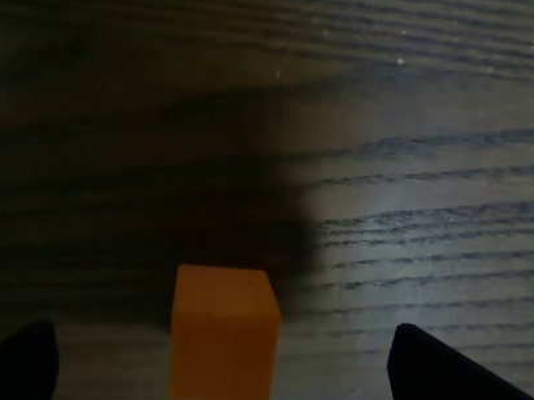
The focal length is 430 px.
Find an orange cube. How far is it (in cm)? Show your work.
Location: (225, 349)
Edges: (173, 332), (276, 338)
Apparent size = sqrt((276 - 173)^2 + (338 - 332)^2) = 103 px
True size ≈ 2.4 cm
Distance = focal length * true size / apparent size = 430 * 2.4 / 103 = 10.0 cm
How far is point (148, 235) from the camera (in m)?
0.12
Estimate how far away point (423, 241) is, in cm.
12.5
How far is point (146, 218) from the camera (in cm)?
12.0
